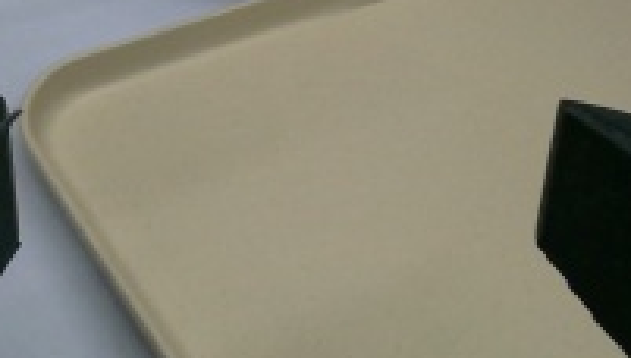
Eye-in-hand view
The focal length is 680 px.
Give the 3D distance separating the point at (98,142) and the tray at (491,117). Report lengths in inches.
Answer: I get 5.8 in.
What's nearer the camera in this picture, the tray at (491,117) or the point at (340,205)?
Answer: The point at (340,205) sits closer.
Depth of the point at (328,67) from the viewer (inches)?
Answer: It's about 10.6 in away.
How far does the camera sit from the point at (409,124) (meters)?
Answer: Its depth is about 0.256 m.
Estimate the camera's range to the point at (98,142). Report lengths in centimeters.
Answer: I'd estimate 21.8 cm.
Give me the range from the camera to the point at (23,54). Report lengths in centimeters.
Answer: 24.5 cm from the camera.
